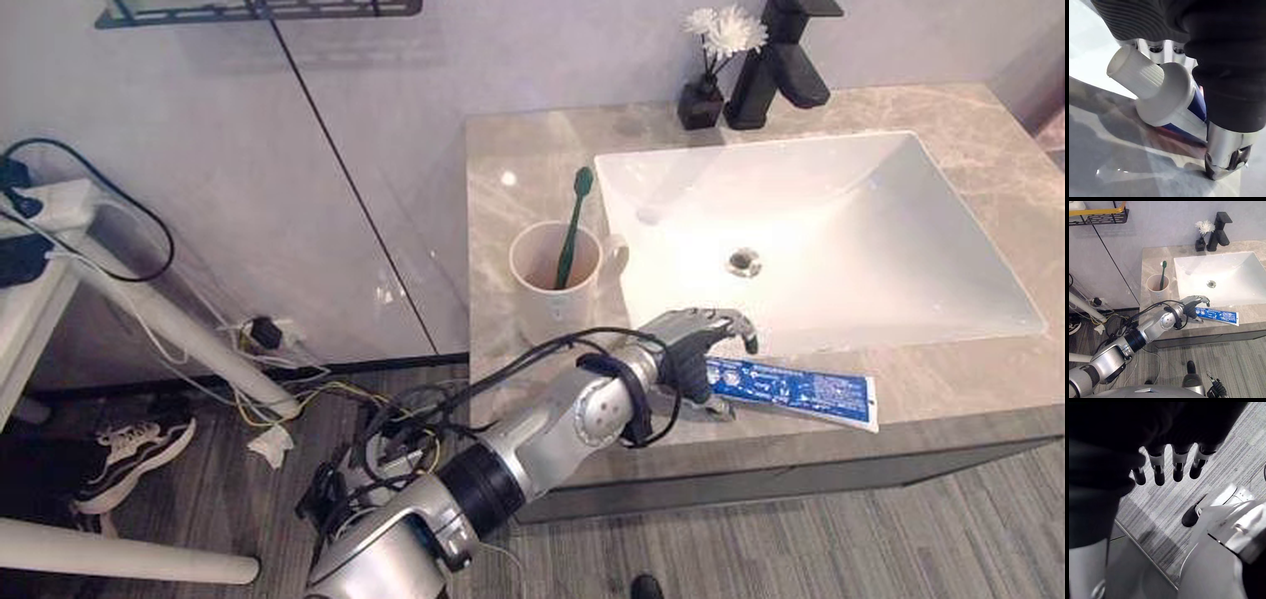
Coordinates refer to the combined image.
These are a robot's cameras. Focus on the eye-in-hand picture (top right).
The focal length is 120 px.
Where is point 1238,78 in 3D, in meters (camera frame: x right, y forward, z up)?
(0.039, 0.069, 0.011)

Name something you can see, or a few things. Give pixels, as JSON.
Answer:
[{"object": "white cap", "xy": [1136, 71]}]

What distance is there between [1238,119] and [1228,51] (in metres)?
0.05

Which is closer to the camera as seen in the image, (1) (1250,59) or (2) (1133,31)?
(1) (1250,59)

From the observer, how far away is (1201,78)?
0.08 metres

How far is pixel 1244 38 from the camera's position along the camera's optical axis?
0.06 meters

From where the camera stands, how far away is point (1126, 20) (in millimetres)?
80

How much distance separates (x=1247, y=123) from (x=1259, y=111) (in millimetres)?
11

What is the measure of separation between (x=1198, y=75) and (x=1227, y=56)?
0.068 feet

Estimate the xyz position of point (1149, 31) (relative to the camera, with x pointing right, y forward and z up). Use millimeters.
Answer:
(-13, 89, 47)

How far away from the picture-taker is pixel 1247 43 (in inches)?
2.25

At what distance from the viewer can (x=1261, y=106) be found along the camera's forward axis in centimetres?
8.1

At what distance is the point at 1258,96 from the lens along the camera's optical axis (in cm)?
7.0

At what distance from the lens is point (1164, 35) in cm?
9.1

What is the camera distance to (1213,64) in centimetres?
7.0

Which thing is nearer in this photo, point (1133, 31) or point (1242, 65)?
point (1242, 65)
